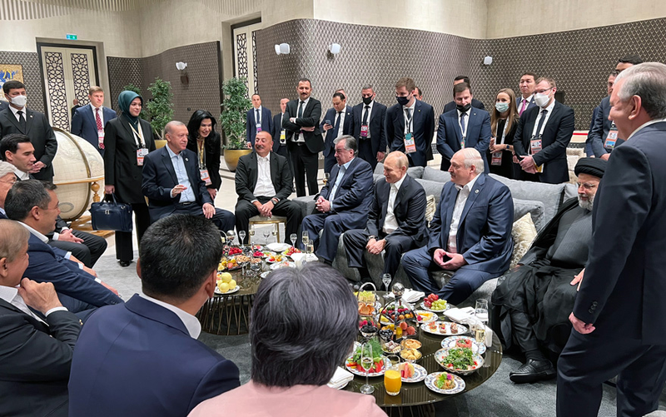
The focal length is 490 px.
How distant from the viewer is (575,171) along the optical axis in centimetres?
313

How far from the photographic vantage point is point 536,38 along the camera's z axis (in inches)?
456

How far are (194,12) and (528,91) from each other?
9.59 m

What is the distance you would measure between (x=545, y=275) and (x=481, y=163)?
100 centimetres

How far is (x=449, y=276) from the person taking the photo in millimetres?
3750

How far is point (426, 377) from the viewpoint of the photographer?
2.27 meters

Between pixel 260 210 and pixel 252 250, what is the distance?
1337 millimetres

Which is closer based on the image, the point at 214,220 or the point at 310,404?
the point at 310,404

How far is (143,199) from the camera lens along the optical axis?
5191 mm

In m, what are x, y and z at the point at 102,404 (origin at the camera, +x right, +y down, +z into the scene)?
(-0.58, 0.49, 1.24)

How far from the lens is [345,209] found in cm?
505

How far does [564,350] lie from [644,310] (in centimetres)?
37

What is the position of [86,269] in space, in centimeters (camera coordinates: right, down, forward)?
(-162, 40, 323)

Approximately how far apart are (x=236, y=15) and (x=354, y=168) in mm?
8086

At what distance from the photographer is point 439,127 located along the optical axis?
562cm

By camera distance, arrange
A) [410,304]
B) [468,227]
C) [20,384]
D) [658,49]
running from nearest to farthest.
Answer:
[20,384] < [410,304] < [468,227] < [658,49]

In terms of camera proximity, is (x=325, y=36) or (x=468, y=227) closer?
(x=468, y=227)

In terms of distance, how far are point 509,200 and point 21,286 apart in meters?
3.16

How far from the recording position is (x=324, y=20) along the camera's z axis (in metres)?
9.92

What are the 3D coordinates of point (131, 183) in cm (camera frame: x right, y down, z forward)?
(-207, -26, 505)

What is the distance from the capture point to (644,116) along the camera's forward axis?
1.87 metres

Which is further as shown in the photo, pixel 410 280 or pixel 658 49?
pixel 658 49

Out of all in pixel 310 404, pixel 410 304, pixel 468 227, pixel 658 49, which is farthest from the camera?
pixel 658 49
